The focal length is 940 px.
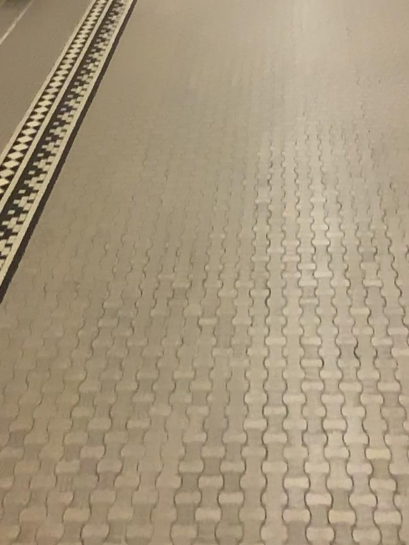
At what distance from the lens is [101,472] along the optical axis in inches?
71.8

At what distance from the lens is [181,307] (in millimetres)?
2274

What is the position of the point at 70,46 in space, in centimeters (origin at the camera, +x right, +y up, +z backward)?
(-57, 96, -396)

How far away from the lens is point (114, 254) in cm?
250

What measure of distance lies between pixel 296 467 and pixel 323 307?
0.53 m

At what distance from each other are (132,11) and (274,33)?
2.47 ft

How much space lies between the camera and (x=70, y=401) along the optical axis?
2009 mm

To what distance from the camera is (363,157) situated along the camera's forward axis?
9.56ft

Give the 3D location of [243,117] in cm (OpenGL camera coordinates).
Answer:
(13, 54, -323)

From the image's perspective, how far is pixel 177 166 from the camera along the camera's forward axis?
293 cm

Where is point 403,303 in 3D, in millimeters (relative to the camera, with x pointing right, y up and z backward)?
(473, -74, -2243)

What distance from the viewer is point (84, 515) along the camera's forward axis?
1.73 meters

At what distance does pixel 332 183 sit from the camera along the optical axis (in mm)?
2774

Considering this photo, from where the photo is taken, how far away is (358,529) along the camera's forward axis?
1669mm

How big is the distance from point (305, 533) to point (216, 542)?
16 cm
